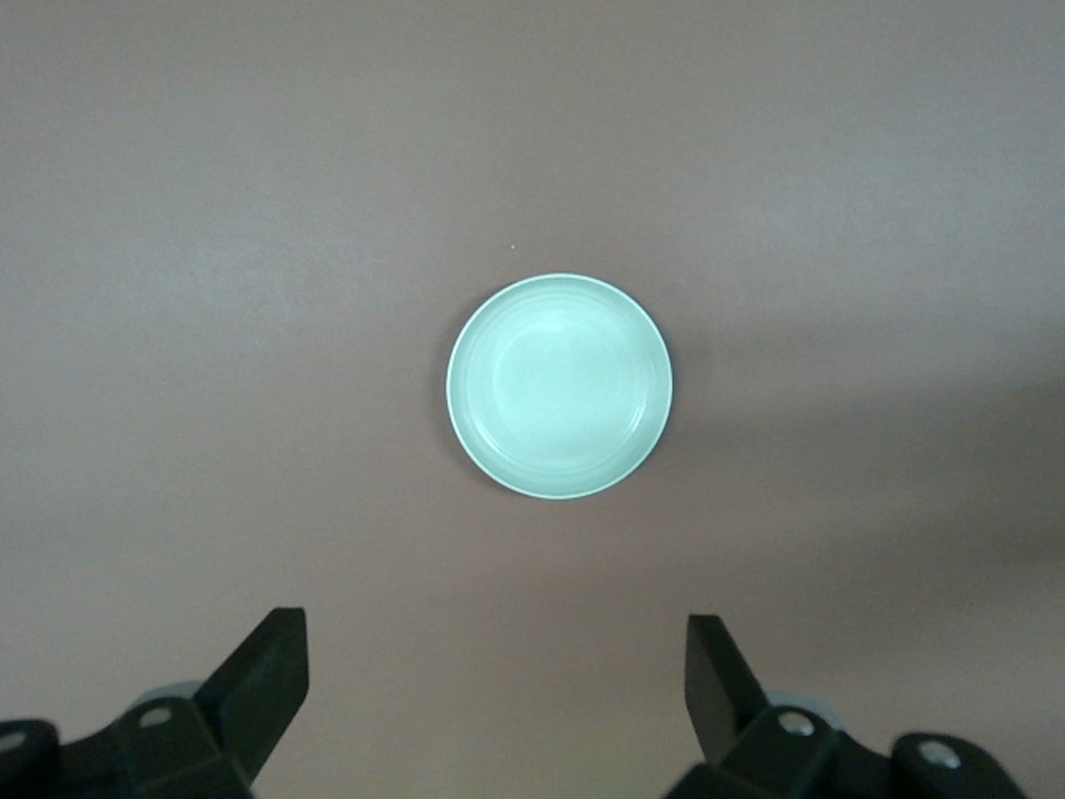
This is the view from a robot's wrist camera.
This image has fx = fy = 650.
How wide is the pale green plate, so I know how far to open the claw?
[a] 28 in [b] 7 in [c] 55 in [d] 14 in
[b] 7 in
